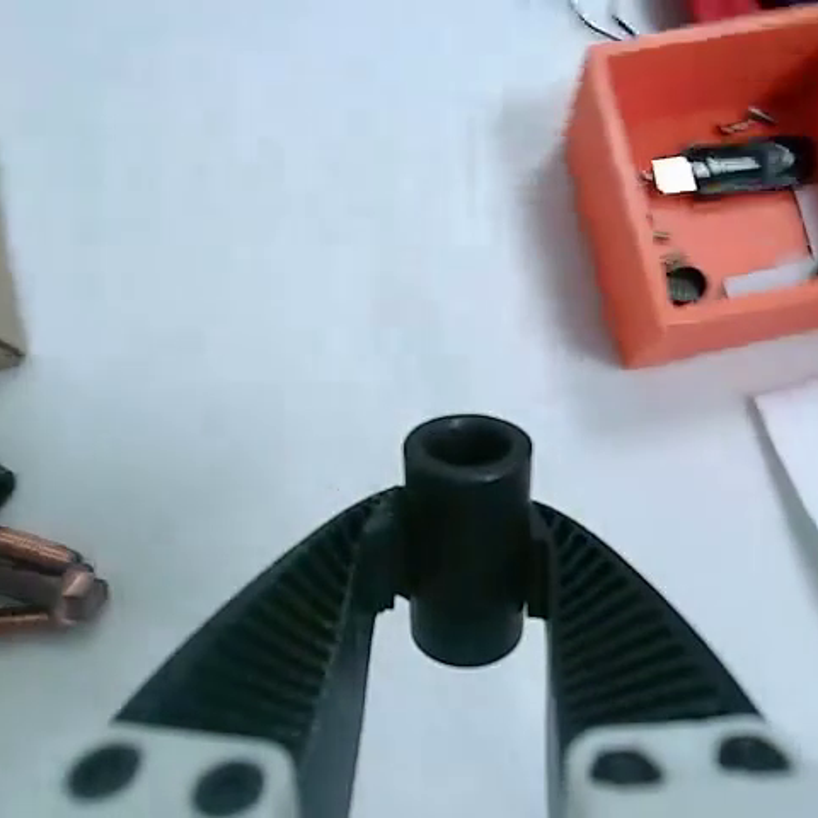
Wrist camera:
**how long the black sleeve near <467, 571> in real life
Tell me briefly.**
Estimated 4.3 centimetres.

**Say which is nearer to the lens: the black sleeve near <467, 571> or the orange bin near <783, 307>. Answer in a sentence.**
The black sleeve is closer to the camera.

**Can I get the width of the black sleeve near <467, 571>? Answer in a sentence.**
It's about 2.3 centimetres across.

